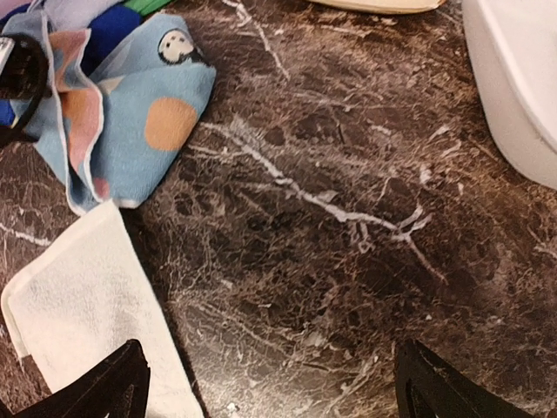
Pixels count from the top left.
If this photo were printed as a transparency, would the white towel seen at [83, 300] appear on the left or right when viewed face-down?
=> Right
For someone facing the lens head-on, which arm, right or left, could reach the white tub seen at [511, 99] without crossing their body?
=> Left
